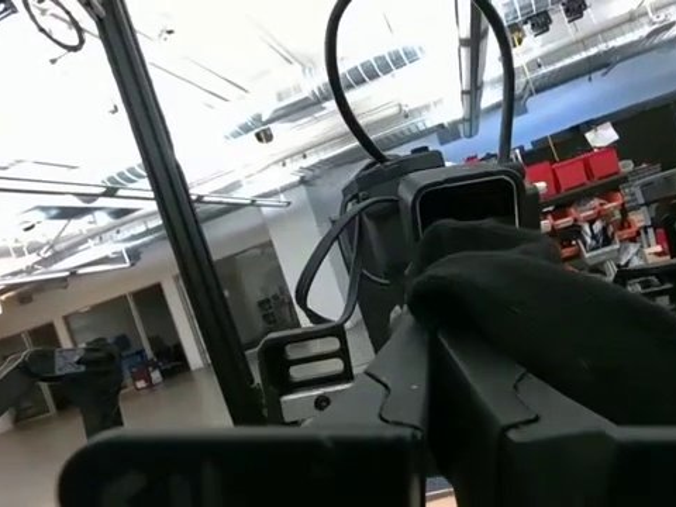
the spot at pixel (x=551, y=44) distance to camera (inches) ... 163.9
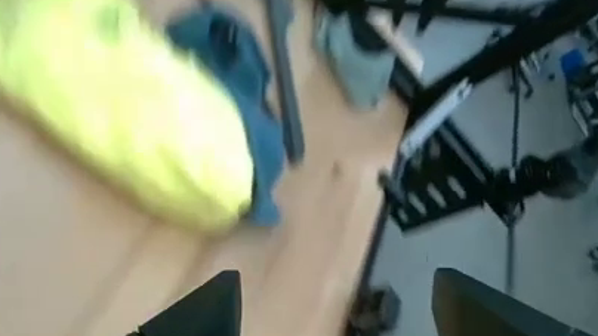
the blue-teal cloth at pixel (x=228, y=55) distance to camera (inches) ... 20.3
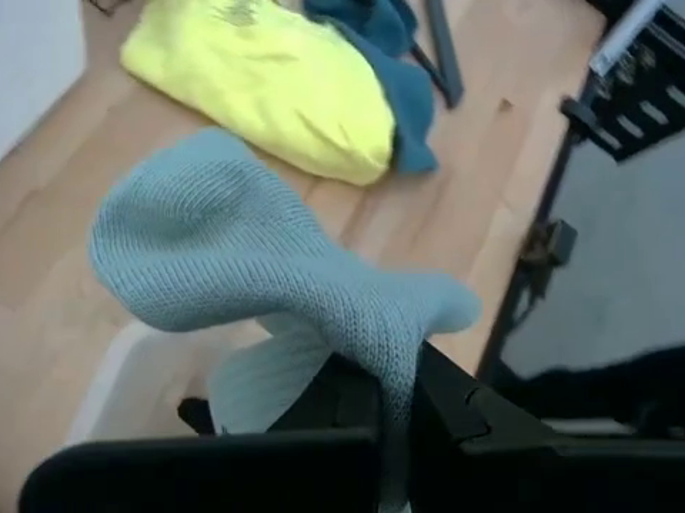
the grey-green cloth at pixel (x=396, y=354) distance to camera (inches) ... 3.3
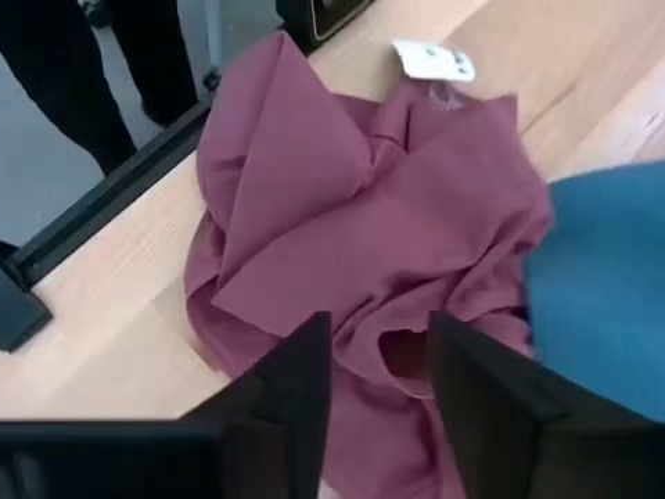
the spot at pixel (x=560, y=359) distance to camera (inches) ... 6.5
